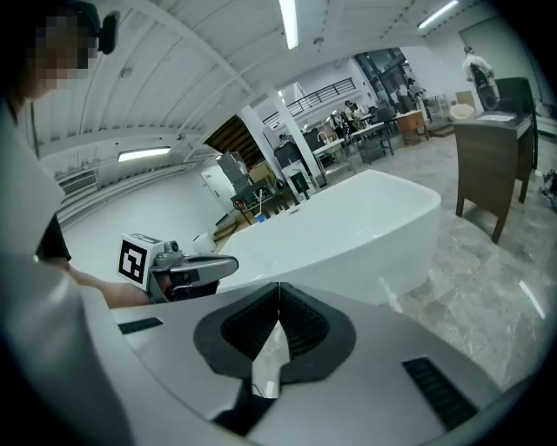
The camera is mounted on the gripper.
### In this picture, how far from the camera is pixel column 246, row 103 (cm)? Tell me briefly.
The depth of pixel column 246, row 103 is 252.2 cm.

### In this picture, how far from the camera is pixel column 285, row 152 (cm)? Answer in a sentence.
From the lens, pixel column 285, row 152 is about 315.4 cm away.

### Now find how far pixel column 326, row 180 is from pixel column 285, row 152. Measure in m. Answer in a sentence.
The direct distance between pixel column 285, row 152 and pixel column 326, row 180 works out to 1.252 m.

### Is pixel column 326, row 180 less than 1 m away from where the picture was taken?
No

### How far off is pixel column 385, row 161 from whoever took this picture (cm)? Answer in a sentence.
The camera is separated from pixel column 385, row 161 by 229.6 cm.

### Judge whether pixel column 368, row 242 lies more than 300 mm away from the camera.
Yes

